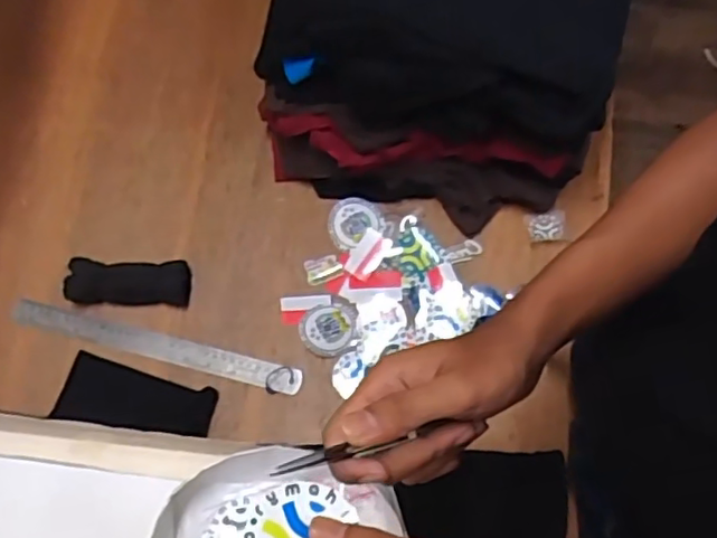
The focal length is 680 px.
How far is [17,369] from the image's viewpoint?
797 millimetres

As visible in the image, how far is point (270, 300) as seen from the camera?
79.6cm

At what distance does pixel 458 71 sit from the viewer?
2.213 feet

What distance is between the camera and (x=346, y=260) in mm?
793

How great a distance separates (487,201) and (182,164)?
0.355 metres

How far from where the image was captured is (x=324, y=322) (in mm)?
771

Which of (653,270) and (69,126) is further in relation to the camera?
(69,126)

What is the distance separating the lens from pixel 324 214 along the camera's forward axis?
0.814 m

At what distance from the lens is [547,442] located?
2.318 ft

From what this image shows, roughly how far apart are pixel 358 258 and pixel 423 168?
12.4 cm

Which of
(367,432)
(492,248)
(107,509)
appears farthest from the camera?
(492,248)

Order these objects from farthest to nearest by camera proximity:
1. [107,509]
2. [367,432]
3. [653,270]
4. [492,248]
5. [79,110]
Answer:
[79,110]
[492,248]
[107,509]
[653,270]
[367,432]

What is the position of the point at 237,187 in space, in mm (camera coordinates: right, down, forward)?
(-135, -90, 842)

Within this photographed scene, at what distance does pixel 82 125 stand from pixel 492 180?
0.471 m

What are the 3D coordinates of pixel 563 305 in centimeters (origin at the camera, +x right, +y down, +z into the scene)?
(12.1, 2.2, 39.3)

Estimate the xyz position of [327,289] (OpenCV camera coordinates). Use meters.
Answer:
(-0.033, 0.025, 0.792)

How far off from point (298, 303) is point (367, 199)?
0.479 ft

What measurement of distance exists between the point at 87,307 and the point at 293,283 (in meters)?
0.226

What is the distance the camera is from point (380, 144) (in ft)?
2.468

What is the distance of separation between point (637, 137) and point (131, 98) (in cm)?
125.9

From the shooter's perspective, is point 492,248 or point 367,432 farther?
point 492,248

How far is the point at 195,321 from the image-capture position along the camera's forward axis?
79.6 cm

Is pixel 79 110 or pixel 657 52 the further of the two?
pixel 657 52
